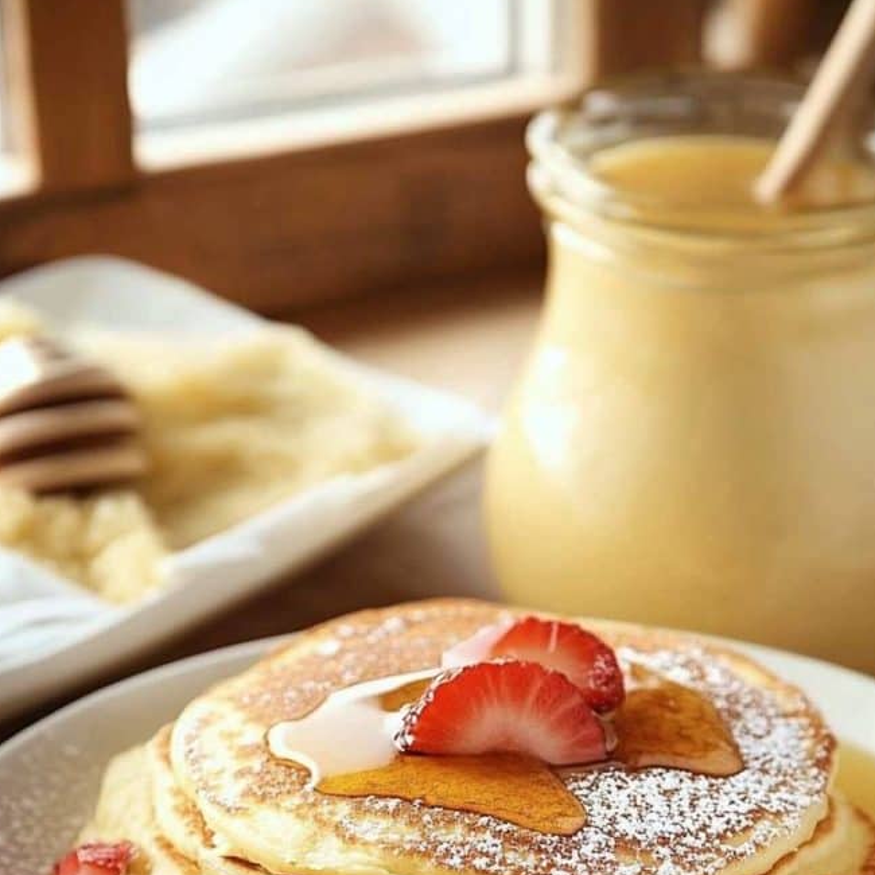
front-most of the golden pancake at 489,854, the glass jar lid rim at 675,214	the golden pancake
